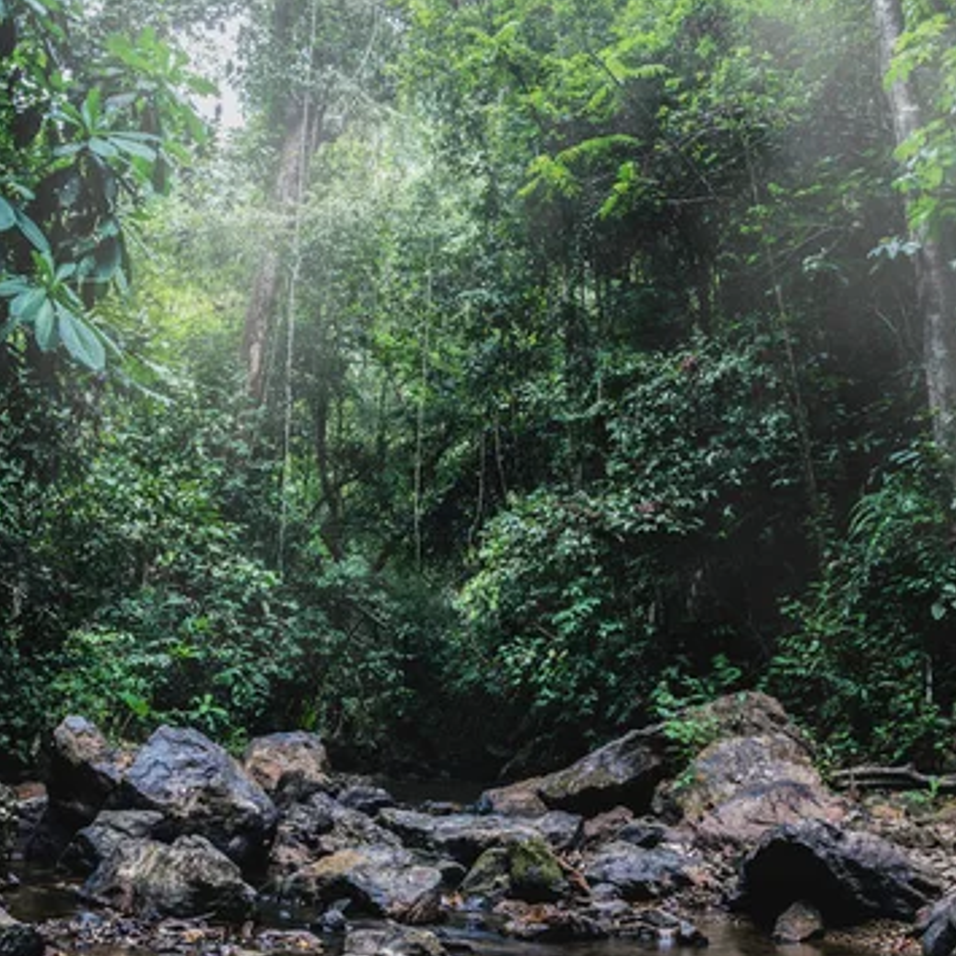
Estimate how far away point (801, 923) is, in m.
5.770
